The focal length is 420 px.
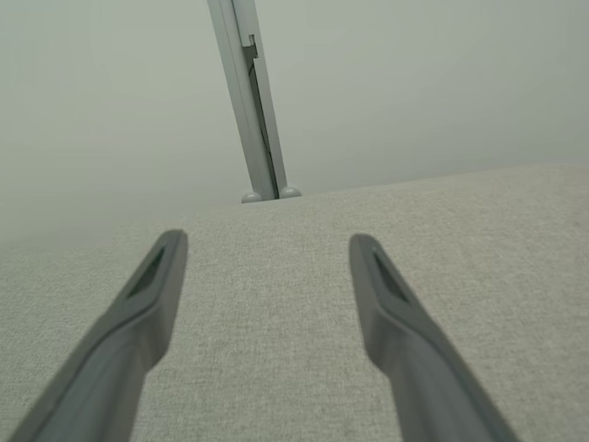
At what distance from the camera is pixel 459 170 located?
689mm

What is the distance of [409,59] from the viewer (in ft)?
2.002

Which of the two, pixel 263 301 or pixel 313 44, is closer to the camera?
pixel 263 301

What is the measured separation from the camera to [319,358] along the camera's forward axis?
23.0cm

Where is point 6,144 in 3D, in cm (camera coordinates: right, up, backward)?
(-51.8, 13.9, -71.3)

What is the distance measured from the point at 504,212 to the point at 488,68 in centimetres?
36.5

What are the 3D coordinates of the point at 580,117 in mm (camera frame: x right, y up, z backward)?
(430, 156, -633)

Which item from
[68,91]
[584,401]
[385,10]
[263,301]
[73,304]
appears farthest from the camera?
[68,91]

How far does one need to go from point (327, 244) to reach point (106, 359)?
266 millimetres

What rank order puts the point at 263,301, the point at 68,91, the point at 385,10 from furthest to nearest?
the point at 68,91 → the point at 385,10 → the point at 263,301

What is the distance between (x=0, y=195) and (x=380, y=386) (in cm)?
84.0

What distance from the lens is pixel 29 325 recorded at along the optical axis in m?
0.293

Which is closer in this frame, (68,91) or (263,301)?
(263,301)

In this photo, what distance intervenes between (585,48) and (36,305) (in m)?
0.735

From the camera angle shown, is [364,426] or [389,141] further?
[389,141]

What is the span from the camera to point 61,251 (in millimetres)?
400

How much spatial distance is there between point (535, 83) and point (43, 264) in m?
0.678

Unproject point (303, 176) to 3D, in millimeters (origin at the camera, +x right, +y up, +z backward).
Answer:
(16, 78, -715)

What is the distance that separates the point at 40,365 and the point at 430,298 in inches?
9.85

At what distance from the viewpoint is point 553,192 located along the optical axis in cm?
35.6

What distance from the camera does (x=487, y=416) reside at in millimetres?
63

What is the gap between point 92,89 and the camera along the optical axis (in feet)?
2.156

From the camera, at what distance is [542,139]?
654 millimetres
